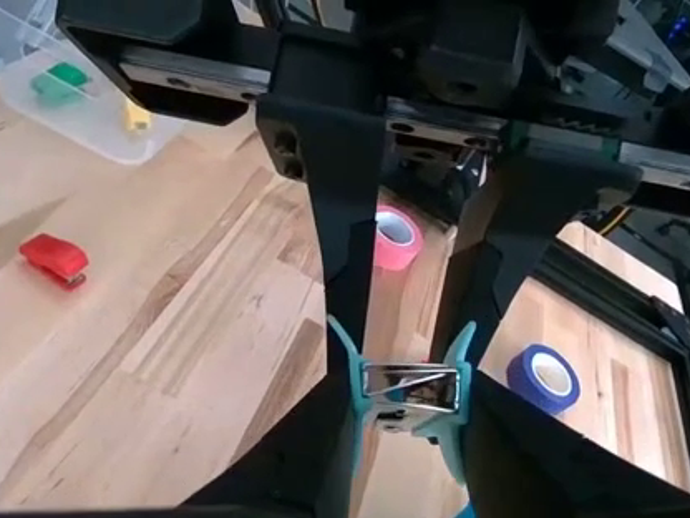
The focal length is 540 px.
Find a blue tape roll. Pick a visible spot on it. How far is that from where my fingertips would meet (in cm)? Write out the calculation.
Where the fingertips would meet: pixel (414, 394), depth ≈ 10.9 cm
Blue tape roll: pixel (543, 381), depth ≈ 47.5 cm
Ahead = object depth - fingertip depth = 47.5 - 10.9 = 36.6 cm
Right of the fingertips ≈ 14.9 cm
Down from the fingertips ≈ 5.0 cm
Total distance = sqrt(ahead^2 + right^2 + down^2) = sqrt(36.6^2 + 14.9^2 + 5.0^2) = 39.8 cm
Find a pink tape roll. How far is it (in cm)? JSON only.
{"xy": [400, 239], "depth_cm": 51.4}
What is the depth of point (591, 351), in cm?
57.4
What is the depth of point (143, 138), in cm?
42.8
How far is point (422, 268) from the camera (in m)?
0.526
